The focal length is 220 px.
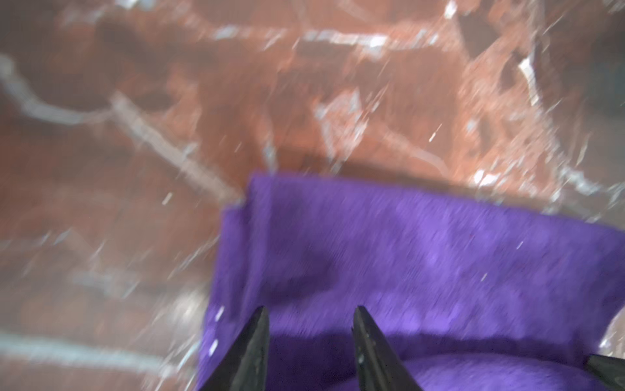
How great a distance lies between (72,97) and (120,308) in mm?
85

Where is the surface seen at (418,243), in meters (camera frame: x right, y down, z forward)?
(0.055, 0.024, 0.112)

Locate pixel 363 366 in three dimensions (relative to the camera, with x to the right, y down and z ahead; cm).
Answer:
(1.9, 5.8, 7.9)

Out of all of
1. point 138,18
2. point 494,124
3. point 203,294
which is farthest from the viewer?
point 494,124

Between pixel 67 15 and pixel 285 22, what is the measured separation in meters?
0.08

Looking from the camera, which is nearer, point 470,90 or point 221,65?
point 221,65

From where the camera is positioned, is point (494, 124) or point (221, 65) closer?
point (221, 65)

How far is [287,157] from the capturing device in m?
0.11

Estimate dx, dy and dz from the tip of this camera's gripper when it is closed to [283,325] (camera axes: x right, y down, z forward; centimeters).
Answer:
(-1.3, 0.8, 1.2)

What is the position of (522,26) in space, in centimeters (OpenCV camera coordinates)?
(12.5, -9.3, 13.0)

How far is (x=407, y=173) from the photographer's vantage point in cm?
12.5

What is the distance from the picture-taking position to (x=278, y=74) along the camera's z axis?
0.10 metres

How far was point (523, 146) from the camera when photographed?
143 mm

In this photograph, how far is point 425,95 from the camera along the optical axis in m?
0.12

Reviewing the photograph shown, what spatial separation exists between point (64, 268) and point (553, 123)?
0.28 meters

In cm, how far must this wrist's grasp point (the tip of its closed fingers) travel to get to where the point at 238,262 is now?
4.1

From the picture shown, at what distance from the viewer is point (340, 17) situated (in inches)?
4.11

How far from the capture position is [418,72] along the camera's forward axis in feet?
0.39

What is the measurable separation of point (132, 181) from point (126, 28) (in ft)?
0.19

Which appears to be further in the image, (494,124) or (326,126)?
(494,124)

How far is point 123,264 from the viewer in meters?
0.10

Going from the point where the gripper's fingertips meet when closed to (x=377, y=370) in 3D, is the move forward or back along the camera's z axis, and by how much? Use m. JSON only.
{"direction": "back", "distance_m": 0.032}

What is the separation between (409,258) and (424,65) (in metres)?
0.10

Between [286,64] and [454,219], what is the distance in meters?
0.11

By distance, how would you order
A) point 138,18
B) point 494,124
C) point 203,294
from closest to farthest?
1. point 138,18
2. point 203,294
3. point 494,124

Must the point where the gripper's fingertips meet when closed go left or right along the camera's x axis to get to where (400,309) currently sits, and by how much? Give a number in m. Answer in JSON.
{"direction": "right", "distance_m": 0.050}

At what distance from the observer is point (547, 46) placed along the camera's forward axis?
0.14 meters
